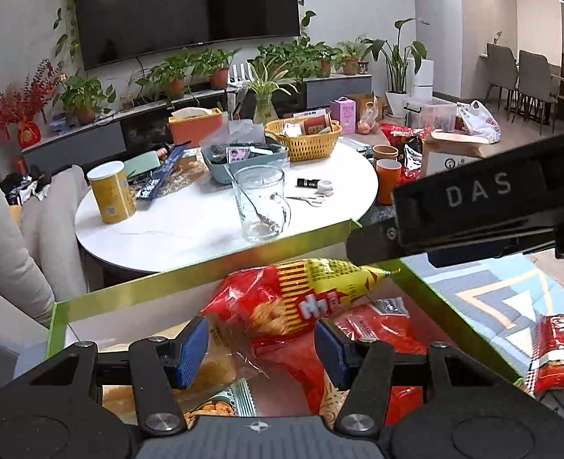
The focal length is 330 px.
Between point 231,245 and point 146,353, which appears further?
point 231,245

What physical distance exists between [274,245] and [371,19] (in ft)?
10.084

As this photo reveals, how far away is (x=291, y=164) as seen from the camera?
852 mm

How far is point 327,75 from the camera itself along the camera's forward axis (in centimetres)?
239.7

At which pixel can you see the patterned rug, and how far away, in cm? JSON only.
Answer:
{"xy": [494, 295], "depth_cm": 29.2}

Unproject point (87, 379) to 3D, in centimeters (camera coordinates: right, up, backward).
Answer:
(-4.9, -3.8, -6.8)

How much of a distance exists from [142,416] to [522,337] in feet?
1.062

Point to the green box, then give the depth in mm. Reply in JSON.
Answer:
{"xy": [187, 282], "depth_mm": 262}

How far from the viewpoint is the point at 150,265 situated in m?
0.533

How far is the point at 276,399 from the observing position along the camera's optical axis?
20.3cm

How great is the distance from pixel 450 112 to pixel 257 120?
7.071 ft

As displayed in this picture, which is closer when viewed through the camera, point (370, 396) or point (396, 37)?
point (370, 396)

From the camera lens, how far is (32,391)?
0.181ft

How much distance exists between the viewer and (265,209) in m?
0.541

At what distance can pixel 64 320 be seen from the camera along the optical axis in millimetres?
225

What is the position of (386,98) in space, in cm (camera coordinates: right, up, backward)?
(95.8, 119.2, -277.8)

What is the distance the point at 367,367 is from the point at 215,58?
7.637ft

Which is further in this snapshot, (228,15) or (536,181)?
(228,15)

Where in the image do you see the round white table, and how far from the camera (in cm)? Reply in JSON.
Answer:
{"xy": [187, 233], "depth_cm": 60.6}

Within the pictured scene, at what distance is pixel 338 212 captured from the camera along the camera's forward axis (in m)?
0.642
